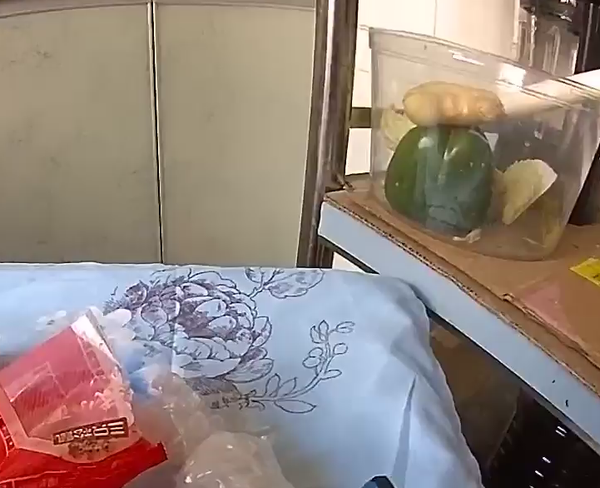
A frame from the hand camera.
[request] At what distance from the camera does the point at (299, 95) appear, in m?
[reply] 1.006 meters.
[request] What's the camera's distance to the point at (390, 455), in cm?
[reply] 23.9 centimeters.
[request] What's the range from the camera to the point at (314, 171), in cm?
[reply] 49.2 centimeters.
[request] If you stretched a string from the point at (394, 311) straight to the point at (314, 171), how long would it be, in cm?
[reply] 19.4 centimeters.
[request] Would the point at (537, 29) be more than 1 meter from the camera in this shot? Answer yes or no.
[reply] No.
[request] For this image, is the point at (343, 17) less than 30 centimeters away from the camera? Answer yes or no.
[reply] No.
